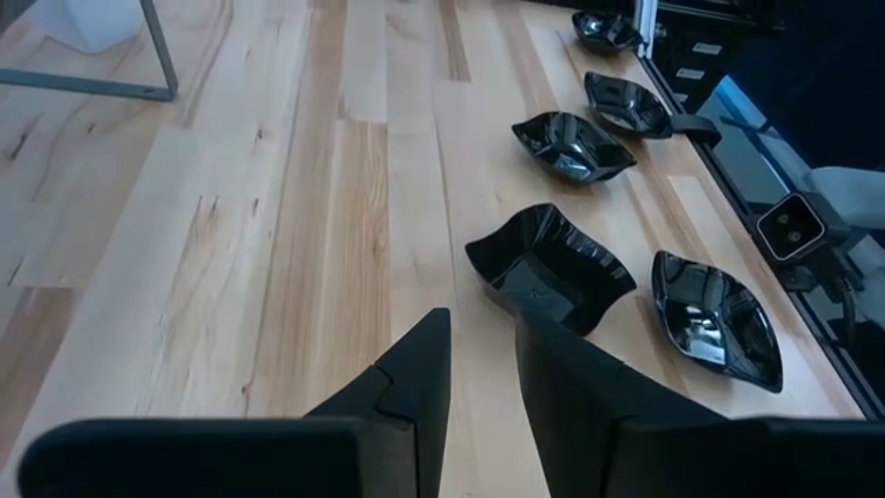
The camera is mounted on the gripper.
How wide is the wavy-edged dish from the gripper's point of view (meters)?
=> 0.088 metres
